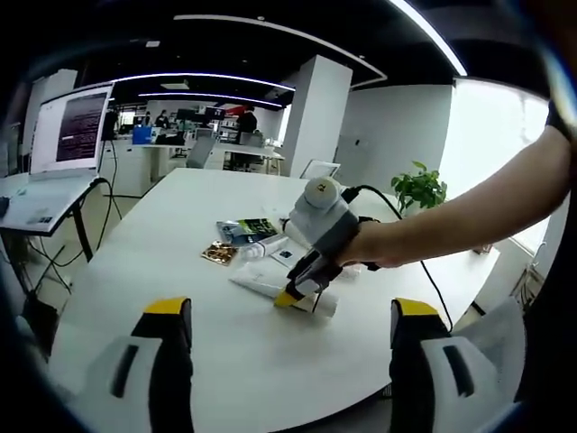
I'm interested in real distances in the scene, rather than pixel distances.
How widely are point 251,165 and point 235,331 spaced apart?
3.638 meters

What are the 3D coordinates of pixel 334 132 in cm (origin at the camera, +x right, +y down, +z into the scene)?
(72.2, -140.7, 292.7)

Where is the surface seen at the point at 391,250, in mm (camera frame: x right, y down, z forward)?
(111, 38, 189)

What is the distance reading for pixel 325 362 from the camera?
19.9 cm

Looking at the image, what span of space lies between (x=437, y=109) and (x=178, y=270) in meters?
3.227

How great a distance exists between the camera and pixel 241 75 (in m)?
3.835

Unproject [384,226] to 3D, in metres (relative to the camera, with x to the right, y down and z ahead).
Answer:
(0.108, 0.013, 0.203)

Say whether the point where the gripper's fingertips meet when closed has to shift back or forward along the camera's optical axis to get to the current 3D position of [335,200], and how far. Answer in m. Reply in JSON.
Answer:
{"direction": "forward", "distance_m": 0.083}

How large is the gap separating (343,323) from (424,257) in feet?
0.570

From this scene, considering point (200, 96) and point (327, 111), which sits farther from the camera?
point (200, 96)

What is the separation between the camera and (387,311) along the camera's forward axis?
0.302 m

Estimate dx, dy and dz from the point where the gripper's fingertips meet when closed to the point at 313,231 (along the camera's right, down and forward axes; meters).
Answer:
(0.027, -0.033, 0.095)

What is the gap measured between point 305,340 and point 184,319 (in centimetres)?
21.4

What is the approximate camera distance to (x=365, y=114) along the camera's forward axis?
3.190 meters

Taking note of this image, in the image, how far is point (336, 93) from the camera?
2.608 m

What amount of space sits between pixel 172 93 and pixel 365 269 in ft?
23.804

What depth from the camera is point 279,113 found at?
5396mm

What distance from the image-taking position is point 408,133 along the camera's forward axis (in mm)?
2356

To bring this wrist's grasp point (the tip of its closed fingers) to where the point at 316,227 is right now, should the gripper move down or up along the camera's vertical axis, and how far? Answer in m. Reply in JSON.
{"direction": "up", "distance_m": 0.037}

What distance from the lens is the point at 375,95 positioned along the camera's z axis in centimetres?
291.7

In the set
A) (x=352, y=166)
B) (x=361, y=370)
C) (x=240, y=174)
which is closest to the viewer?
(x=361, y=370)

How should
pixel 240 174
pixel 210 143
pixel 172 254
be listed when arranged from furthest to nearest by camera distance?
pixel 210 143 > pixel 240 174 > pixel 172 254

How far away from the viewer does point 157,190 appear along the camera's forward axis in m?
0.607

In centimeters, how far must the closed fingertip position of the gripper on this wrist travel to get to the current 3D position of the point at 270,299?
19.6

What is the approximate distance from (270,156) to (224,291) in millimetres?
2494

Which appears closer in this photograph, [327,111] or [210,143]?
[210,143]

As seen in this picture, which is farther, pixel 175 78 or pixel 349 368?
pixel 175 78
